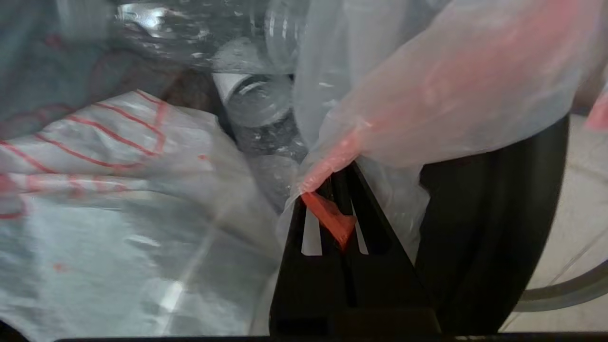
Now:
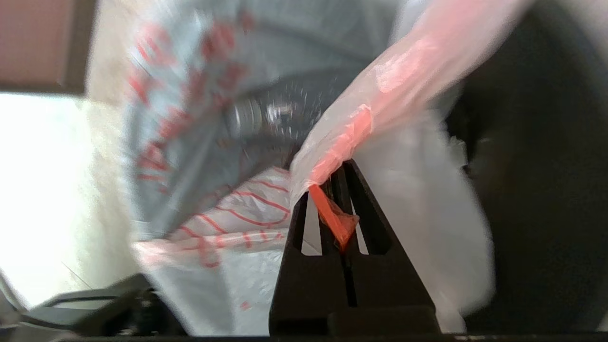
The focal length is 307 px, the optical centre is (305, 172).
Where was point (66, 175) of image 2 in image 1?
out of view
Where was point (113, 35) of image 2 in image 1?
out of view
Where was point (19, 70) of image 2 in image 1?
out of view
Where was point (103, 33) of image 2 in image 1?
out of view
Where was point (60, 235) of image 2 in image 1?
out of view
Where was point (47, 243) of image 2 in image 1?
out of view
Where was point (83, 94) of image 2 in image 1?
out of view
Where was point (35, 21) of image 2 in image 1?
out of view
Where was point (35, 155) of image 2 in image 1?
out of view
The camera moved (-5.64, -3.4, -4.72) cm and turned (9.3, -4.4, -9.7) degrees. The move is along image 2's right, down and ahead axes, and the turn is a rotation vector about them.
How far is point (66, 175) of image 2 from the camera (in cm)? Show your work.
Match in image 1: out of view, so can't triangulate
Estimated depth: about 66.1 cm
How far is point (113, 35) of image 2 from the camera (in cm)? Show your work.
Match in image 1: out of view, so can't triangulate
Estimated depth: about 53.5 cm
